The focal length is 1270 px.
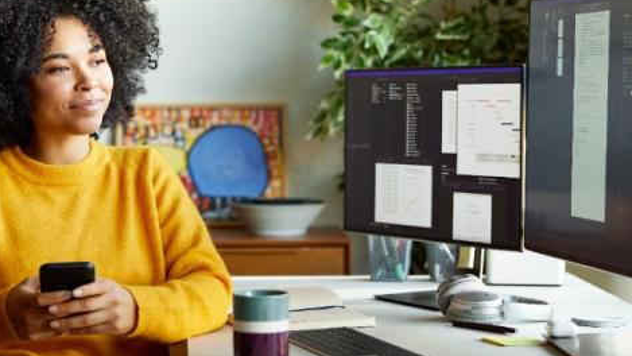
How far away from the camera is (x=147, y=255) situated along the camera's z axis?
83.1 inches

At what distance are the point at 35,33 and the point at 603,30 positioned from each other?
930 millimetres

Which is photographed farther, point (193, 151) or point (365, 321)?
point (193, 151)

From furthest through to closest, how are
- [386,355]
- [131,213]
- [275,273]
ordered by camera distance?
1. [275,273]
2. [131,213]
3. [386,355]

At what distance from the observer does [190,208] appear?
216 cm

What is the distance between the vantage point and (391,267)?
258 centimetres

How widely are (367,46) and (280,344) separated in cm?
194

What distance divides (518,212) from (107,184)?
69 centimetres

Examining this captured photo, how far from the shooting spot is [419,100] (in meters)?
2.30

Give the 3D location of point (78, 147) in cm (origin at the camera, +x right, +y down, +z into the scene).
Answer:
(-40, -5, 213)

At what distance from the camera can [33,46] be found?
6.91ft

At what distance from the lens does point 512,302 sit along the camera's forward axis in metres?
2.11

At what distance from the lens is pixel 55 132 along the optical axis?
2.11 metres

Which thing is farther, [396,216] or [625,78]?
[396,216]

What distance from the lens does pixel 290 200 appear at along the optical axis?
12.4 feet

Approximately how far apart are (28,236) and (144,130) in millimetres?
1867

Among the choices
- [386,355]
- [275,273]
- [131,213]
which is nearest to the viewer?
[386,355]

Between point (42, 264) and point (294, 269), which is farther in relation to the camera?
point (294, 269)

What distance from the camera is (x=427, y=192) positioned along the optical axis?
2304 mm

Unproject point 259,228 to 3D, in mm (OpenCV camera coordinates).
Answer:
(-163, 145, 3655)

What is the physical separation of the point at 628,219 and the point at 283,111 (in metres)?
2.22

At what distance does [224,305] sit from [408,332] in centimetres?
29

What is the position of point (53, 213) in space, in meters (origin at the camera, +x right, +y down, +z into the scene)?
(-0.43, 0.06, 2.05)
